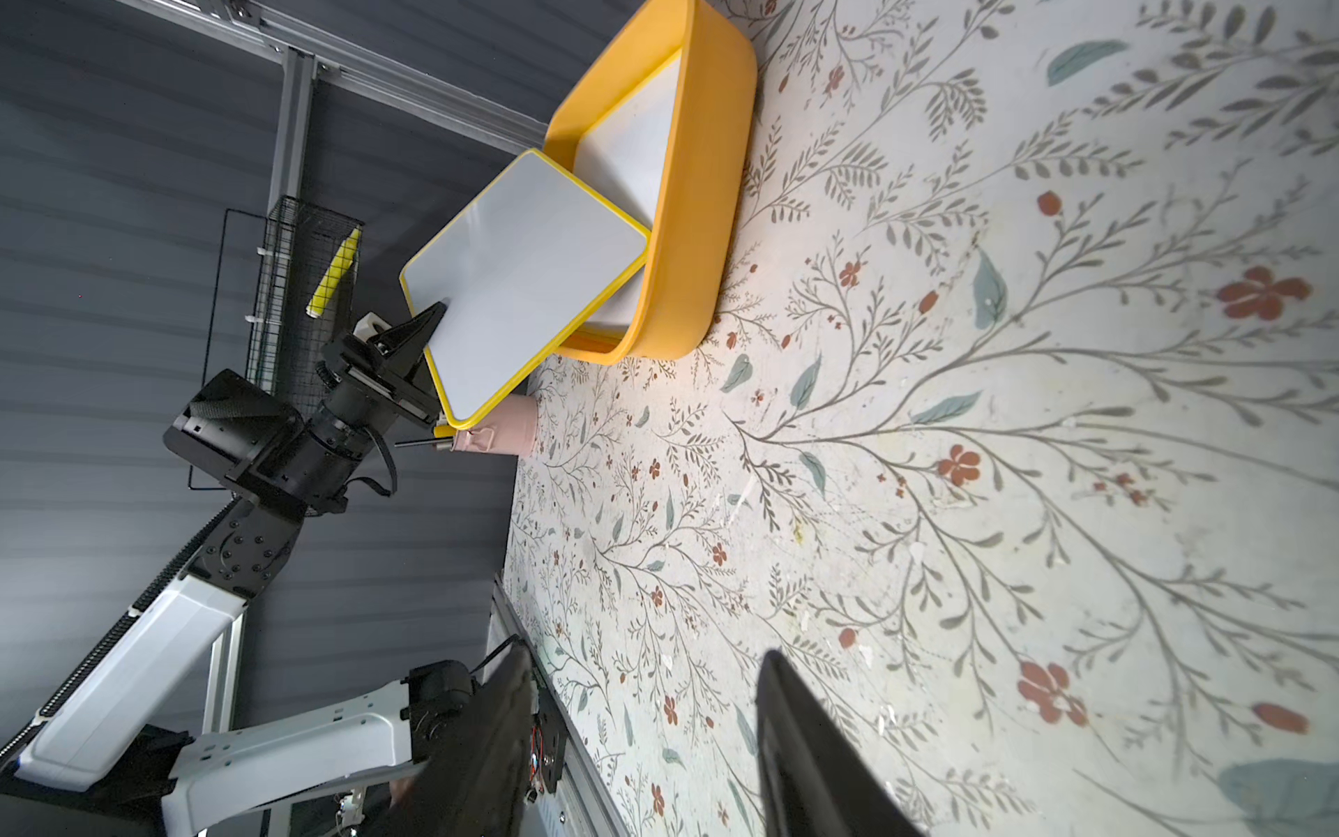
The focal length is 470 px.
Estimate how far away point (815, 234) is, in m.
0.273
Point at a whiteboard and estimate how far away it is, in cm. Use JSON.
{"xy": [537, 251], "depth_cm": 41.6}
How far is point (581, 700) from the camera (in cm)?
48.3
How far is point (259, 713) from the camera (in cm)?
71.6
